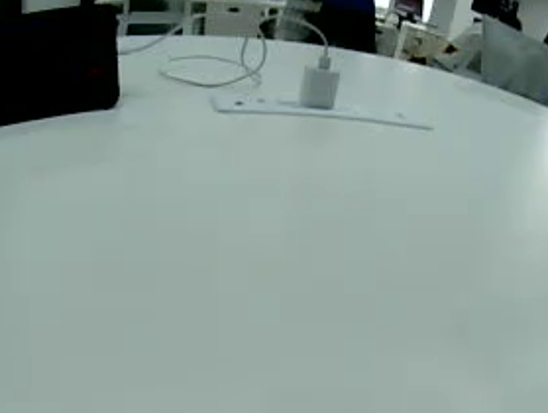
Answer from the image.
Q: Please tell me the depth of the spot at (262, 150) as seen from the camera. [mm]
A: Looks like 385 millimeters.
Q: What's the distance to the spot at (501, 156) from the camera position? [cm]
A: Roughly 53.5 centimeters.
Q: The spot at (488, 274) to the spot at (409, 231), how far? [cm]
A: 6.7 centimeters
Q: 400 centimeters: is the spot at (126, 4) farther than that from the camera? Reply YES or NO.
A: NO
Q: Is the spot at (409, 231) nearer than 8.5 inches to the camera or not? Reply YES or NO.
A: NO
